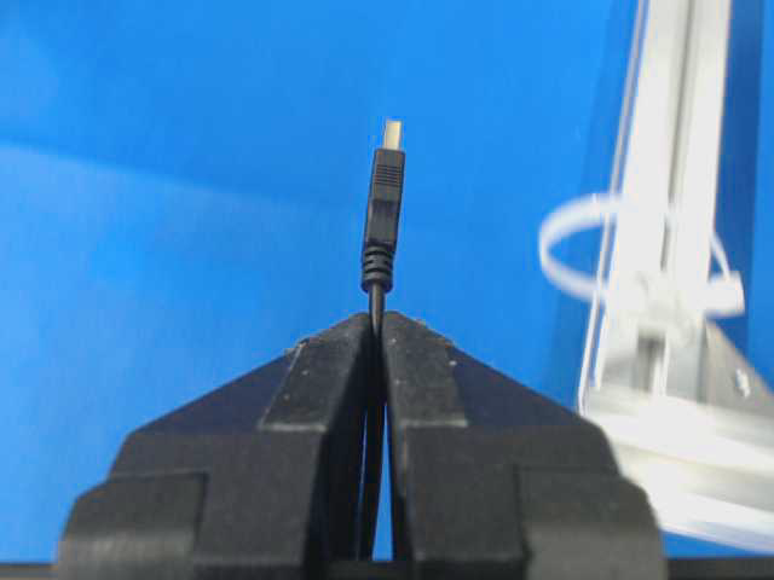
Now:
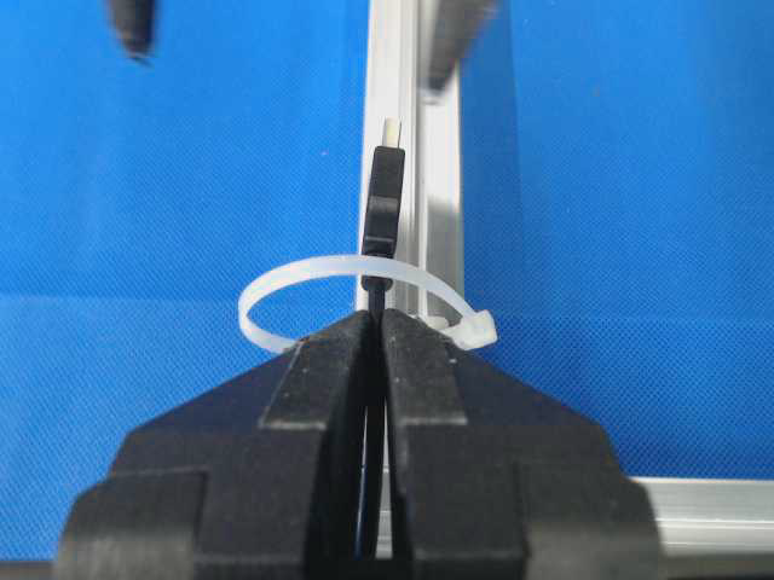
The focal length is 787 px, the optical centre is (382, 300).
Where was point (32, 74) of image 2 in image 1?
[325, 24]
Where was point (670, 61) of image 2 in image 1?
out of view
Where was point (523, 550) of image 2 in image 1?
on the gripper
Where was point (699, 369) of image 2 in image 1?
out of view
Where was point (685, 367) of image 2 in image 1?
out of view
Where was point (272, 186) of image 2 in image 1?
[527, 152]
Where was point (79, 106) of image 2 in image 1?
[364, 58]
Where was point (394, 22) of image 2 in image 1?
[667, 22]
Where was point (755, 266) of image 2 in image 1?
out of view
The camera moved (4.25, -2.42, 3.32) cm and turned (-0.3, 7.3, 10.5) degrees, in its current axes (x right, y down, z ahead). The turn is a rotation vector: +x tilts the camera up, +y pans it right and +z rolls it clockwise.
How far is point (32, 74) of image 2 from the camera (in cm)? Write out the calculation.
Match in image 1: (325, 24)
Lens distortion: small
Without the rotation = (325, 24) rotated by (0.3, -7.3, -10.5) degrees = (172, 38)
Parallax in x = 172 - 32 = 140 px
Pixels from centre = 172 - 382 = -210 px
Depth = (focal length * move right - pixels from centre * move ahead) / parallax = (787 * 4.25 - (-210) * 3.32) / 140 = (3344.75 - (-697.2)) / 140 = 4041.95 / 140 = 28.9 cm
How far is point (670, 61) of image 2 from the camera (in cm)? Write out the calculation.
Match in image 1: out of view, so can't triangulate
Estimated depth: about 29.1 cm
